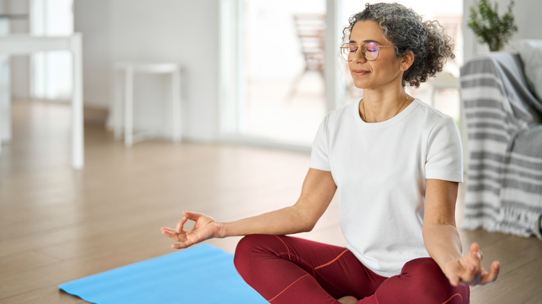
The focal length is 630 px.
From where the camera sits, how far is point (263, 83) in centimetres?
480

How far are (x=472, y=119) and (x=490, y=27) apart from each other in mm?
910

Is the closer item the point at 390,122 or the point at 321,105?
the point at 390,122

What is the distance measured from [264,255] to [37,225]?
5.05 feet

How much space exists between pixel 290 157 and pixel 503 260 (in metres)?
2.33

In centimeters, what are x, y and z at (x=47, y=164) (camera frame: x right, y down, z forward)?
(-144, 8, 403)

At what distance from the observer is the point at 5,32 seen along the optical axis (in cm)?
482

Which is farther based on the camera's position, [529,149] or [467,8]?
[467,8]

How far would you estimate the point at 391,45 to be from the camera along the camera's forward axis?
1.36 m

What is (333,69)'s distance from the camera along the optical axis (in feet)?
13.7

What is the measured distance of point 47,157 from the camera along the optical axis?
14.0ft

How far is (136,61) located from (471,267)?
4.71 metres

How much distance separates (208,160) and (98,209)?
4.55ft

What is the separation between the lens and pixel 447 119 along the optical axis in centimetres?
135

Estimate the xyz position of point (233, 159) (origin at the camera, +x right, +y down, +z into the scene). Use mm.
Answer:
(-258, 54, 4270)

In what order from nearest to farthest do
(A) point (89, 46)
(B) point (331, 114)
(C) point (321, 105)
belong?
(B) point (331, 114) → (C) point (321, 105) → (A) point (89, 46)

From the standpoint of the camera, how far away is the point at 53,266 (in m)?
2.14

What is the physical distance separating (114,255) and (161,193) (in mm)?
1030

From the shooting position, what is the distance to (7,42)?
3508mm

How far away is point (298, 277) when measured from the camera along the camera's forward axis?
141 centimetres

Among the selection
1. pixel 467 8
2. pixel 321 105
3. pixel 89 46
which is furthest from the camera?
pixel 89 46

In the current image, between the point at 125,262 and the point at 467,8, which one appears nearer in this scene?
the point at 125,262

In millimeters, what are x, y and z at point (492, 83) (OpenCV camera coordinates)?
(899, -278, 2545)
